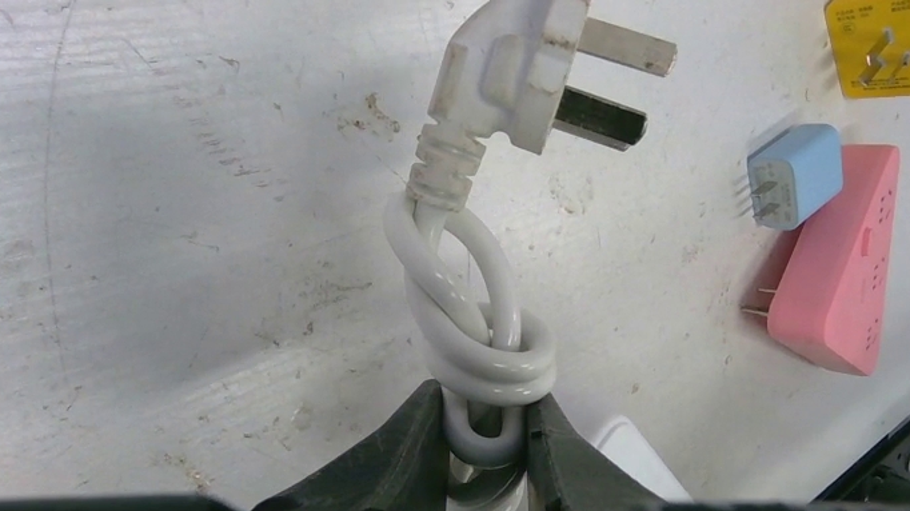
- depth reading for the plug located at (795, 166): 29 cm
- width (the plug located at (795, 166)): 5 cm
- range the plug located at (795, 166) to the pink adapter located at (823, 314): 8 cm
